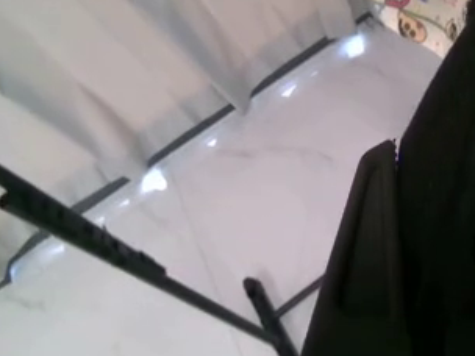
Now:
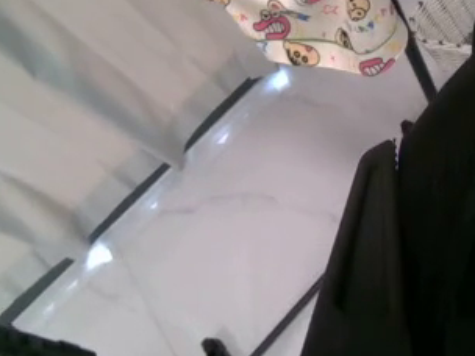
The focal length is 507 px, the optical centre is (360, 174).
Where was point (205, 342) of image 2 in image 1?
[246, 281]
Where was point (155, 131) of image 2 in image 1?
[227, 72]
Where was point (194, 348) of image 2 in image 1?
[235, 285]
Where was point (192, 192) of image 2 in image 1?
[252, 138]
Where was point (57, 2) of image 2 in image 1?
out of view
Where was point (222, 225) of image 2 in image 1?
[276, 174]
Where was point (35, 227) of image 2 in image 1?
[102, 142]
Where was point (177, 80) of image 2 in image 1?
[257, 27]
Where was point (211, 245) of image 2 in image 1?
[263, 191]
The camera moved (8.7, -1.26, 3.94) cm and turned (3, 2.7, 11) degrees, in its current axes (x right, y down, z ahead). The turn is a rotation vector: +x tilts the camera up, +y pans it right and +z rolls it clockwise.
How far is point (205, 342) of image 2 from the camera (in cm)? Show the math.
In image 1: (246, 281)
Lens distortion: small
Without the rotation = (246, 281) rotated by (-3, -2.7, -11) degrees = (245, 333)
Shift in x = 245 - 205 = 40 px
Pixels from centre = 245 - 360 = -115 px
Depth = (focal length · move right - pixels from centre · move ahead) / shift = (507 · 8.7 - (-115) · 3.94) / 40 = (4410.9 - (-453.1)) / 40 = 4864 / 40 = 121.6 cm
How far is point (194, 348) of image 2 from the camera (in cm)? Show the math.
In image 1: (235, 285)
Lens distortion: small
Without the rotation = (235, 285) rotated by (-3, -2.7, -11) degrees = (234, 339)
Shift in x = 234 - 194 = 40 px
Pixels from centre = 234 - 360 = -126 px
Depth = (focal length · move right - pixels from centre · move ahead) / shift = (507 · 8.7 - (-126) · 3.94) / 40 = (4410.9 - (-496.44)) / 40 = 4907.34 / 40 = 122.7 cm
